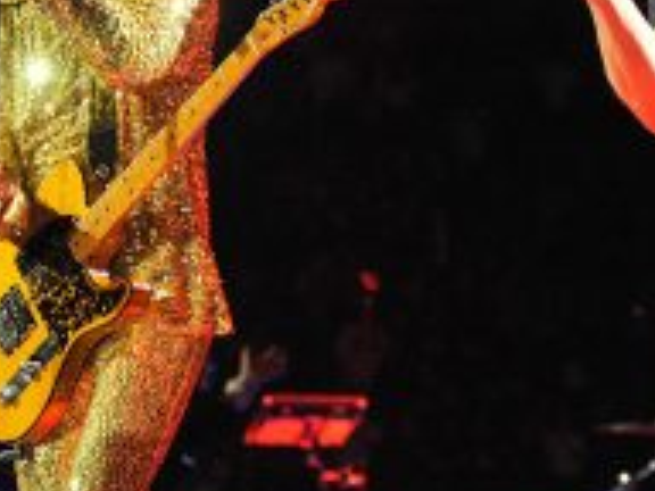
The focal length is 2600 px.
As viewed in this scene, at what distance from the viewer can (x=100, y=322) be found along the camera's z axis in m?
4.87

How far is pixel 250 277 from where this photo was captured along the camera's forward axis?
42.9 ft

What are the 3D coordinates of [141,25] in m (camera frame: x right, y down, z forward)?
(-0.35, -0.41, 4.84)

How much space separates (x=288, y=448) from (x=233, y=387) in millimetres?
628

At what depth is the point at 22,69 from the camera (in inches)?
203

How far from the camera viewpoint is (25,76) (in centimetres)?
514

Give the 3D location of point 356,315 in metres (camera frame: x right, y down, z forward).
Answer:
(0.14, 0.34, 12.59)

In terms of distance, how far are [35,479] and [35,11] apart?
937 millimetres

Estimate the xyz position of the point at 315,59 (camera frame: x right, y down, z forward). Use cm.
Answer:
(-6, -97, 1356)

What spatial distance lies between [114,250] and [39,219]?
184 mm

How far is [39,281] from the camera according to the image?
4988 mm

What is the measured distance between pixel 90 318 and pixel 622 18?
4.40ft

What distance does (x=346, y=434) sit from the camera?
10.7 meters

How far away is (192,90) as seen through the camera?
5.01m

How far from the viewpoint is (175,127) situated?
488 cm

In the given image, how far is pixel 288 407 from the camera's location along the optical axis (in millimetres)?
10385
